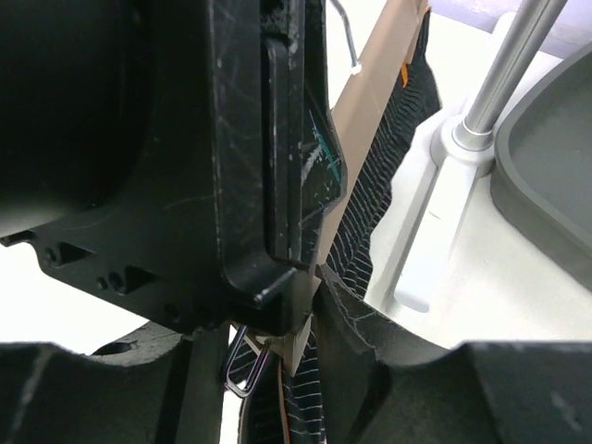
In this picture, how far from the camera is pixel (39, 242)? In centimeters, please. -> Around 9.1 cm
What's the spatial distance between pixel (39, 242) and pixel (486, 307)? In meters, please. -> Around 0.322 m
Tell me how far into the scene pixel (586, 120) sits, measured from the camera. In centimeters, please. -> Around 40.2 cm
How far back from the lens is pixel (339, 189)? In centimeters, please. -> Around 13.3 cm
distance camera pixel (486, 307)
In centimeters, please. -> Around 32.5 cm
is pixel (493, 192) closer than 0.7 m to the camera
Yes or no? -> Yes
